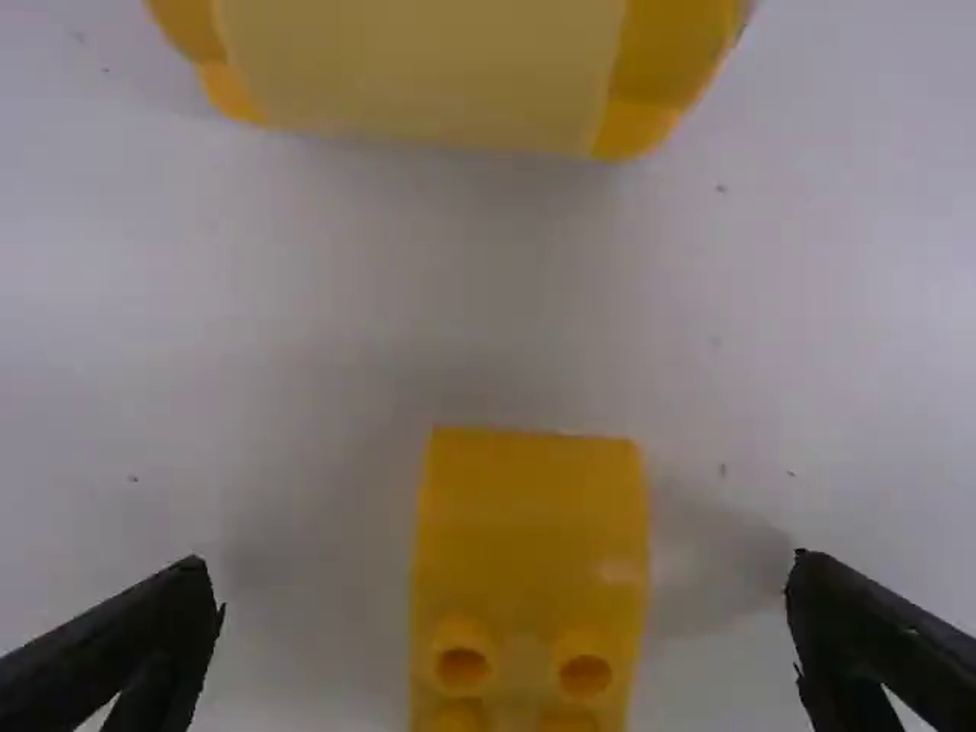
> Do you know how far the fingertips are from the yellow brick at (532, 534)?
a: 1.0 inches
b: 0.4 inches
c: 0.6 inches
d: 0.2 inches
a
